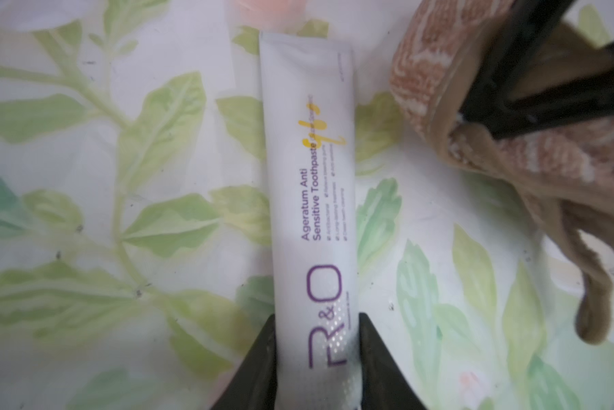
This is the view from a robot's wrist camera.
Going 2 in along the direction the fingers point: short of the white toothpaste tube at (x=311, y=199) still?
no

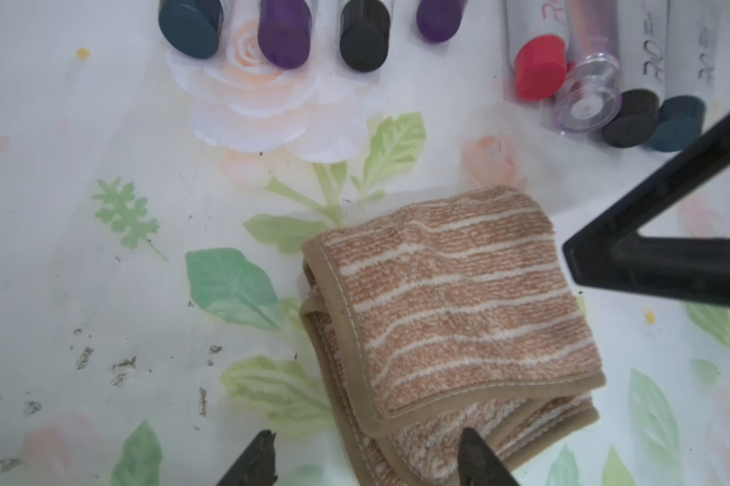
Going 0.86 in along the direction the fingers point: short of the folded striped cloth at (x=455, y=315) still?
yes

